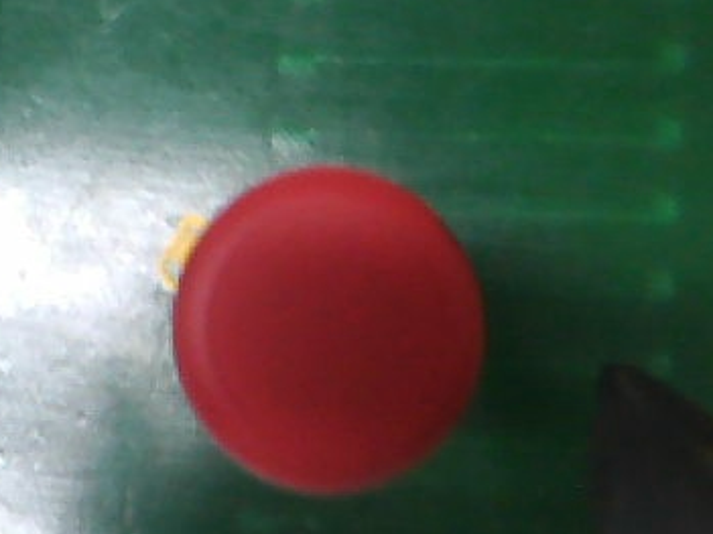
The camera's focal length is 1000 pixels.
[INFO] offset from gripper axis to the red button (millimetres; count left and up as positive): (-7, 5)
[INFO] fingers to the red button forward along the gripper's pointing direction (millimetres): 22
